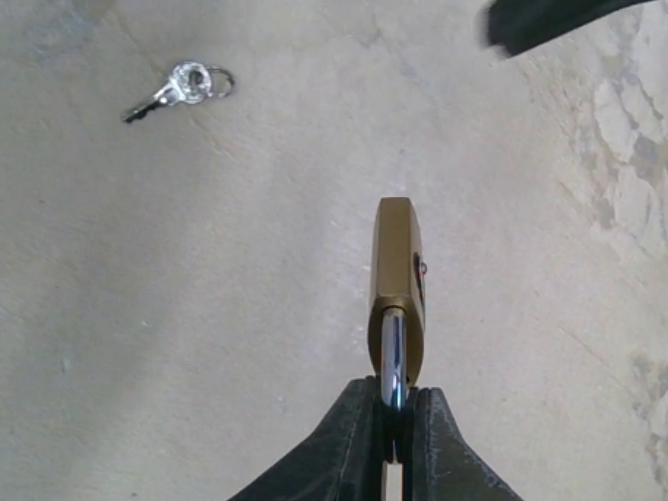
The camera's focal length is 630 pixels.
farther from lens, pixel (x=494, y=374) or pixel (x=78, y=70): pixel (x=494, y=374)
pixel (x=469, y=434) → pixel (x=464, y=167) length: 124 mm
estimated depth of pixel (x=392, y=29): 280 mm
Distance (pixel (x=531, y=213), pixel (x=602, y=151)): 61 mm
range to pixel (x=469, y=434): 281 mm
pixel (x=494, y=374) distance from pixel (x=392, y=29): 162 mm
